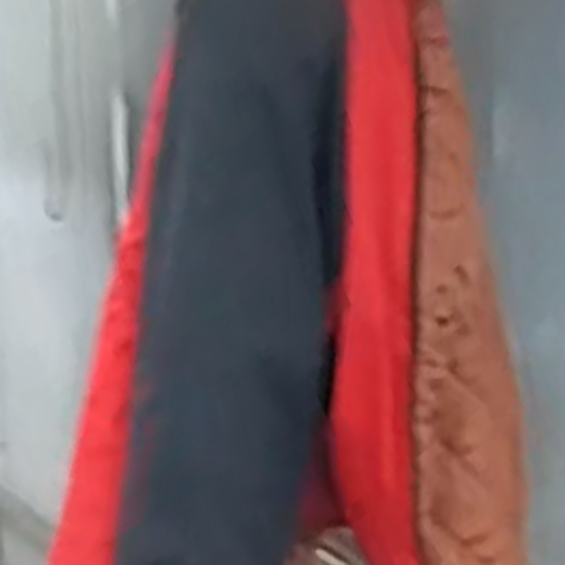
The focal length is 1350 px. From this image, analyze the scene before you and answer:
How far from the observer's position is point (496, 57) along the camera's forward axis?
1.502 m

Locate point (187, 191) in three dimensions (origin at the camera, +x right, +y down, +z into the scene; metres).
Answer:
(-0.071, -0.068, 1.012)

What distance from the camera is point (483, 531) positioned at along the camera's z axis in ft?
3.694

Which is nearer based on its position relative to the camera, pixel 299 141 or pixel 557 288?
pixel 299 141

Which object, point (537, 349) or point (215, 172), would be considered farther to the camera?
point (537, 349)

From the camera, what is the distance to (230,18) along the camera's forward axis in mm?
994

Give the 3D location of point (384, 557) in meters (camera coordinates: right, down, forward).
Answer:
(0.081, 0.218, 1.061)

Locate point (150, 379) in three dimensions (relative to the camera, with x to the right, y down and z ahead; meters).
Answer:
(-0.101, 0.074, 1.031)

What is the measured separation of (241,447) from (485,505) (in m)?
0.244

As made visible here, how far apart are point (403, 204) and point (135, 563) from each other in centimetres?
34.2

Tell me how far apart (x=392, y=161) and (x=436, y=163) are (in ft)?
0.125

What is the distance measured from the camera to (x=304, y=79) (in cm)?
99.4

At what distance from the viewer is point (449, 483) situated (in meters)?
1.133

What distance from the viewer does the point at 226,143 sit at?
0.998 m

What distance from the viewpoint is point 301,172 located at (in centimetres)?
99.5

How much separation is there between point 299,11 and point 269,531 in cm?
39.4

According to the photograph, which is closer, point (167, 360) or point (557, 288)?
point (167, 360)

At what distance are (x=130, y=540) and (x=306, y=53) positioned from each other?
0.391 meters

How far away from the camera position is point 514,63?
1.468 metres

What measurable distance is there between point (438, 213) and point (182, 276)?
19.9 centimetres

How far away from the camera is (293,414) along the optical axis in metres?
1.027
